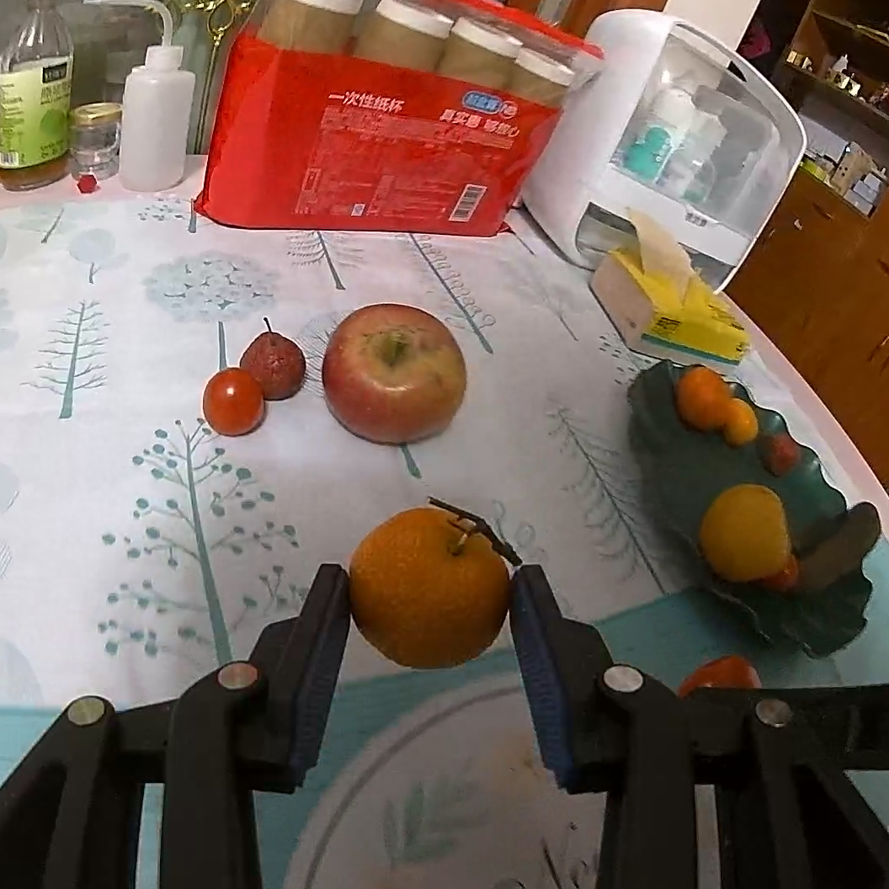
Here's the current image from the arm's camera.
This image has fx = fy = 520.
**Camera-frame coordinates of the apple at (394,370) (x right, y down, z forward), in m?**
(-0.012, -0.033, 0.216)

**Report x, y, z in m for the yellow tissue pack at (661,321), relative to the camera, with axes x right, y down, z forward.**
(0.194, -0.104, 0.379)

